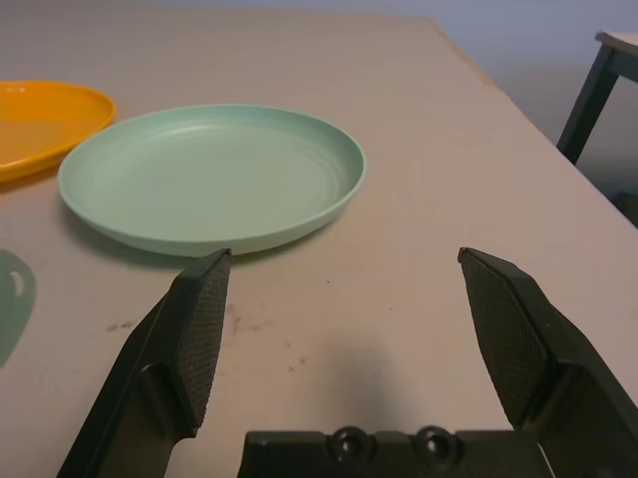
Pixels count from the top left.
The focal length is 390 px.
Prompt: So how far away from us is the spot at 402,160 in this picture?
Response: Estimated at 30.9 cm.

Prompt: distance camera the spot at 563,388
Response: Estimated at 7.7 cm.

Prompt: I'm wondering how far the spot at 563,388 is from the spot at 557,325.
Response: That's roughly 1.3 cm.

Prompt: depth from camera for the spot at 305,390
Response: Maybe 15.1 cm.

